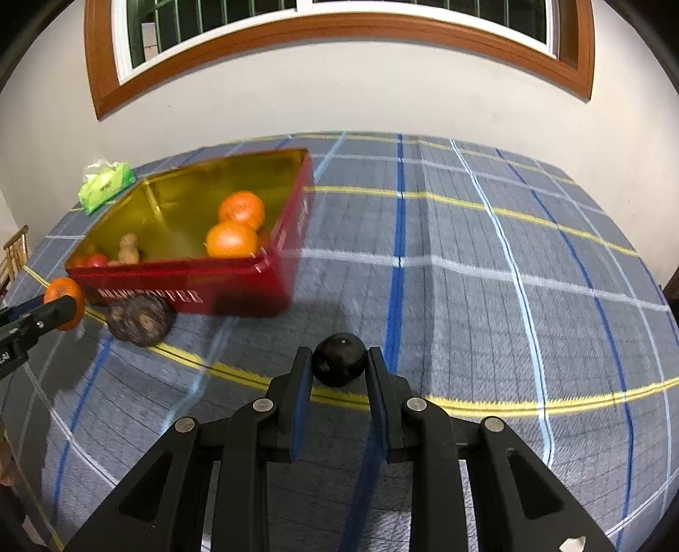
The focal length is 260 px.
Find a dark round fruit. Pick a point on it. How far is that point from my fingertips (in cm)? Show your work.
Where the fingertips would meet: pixel (340, 360), depth ≈ 12.9 cm
Dark round fruit: pixel (339, 358), depth ≈ 10.7 cm
Ahead = object depth − fingertip depth = 10.7 − 12.9 = -2.2 cm
Right of the fingertips ≈ -0.1 cm
Down from the fingertips ≈ -0.7 cm
Straight-line distance = √(ahead² + right² + down²) = √((-2.2)² + (-0.1)² + (-0.7)²) = 2.3 cm
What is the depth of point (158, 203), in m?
0.284
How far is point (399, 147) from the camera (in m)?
0.379
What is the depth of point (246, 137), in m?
0.576
